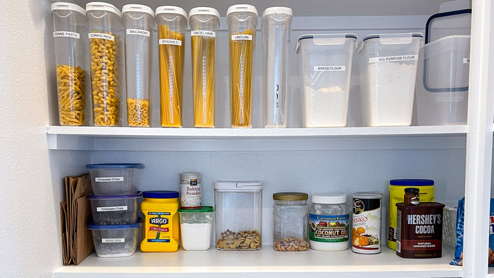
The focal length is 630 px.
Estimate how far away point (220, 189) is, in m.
1.601
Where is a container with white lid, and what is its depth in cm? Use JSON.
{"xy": [138, 62], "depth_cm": 140.0}
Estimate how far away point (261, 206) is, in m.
1.633
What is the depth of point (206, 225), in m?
1.586
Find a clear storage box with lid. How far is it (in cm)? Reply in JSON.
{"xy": [238, 215], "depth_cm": 163.7}
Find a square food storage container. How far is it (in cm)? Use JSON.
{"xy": [388, 77], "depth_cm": 140.6}
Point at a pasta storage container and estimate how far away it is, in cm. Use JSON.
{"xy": [242, 61], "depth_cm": 141.6}
